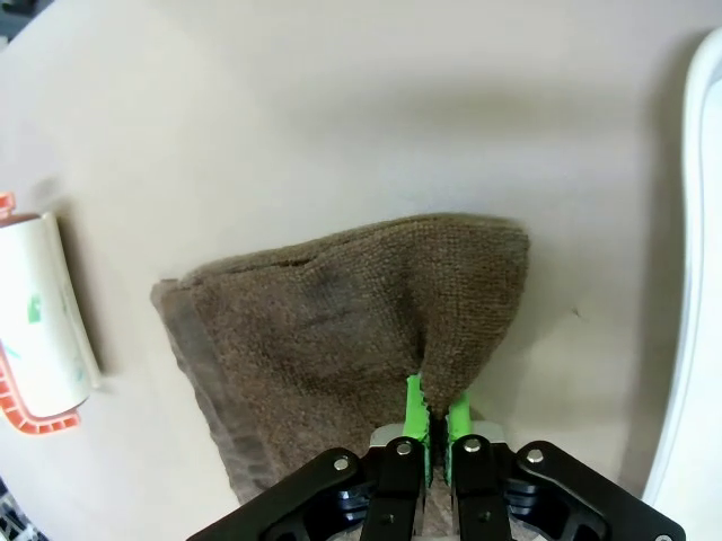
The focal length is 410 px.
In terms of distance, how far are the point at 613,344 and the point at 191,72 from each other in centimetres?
20.0

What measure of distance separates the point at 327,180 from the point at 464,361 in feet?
0.26

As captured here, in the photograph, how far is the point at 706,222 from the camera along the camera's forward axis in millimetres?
109

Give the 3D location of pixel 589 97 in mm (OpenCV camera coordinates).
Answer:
(78, -62, 112)

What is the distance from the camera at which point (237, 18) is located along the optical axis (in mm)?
137

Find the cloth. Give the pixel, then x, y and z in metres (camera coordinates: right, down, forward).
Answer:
(328,327), at (-0.010, 0.016, 0.148)

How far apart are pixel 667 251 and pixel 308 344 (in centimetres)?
13.8

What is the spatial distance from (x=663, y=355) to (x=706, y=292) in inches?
1.19

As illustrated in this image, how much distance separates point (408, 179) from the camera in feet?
0.45

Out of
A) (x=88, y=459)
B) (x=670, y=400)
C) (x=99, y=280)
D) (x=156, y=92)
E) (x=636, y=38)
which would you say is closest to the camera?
(x=636, y=38)

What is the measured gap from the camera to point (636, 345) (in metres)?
0.13

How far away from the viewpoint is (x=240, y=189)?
157mm

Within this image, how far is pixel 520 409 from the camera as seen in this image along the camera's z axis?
0.15m

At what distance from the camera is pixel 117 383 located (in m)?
0.21

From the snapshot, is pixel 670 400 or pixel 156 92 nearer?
pixel 670 400

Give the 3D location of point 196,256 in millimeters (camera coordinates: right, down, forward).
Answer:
(-70, -12, 172)

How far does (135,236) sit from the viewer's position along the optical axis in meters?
0.18

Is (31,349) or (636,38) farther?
(31,349)
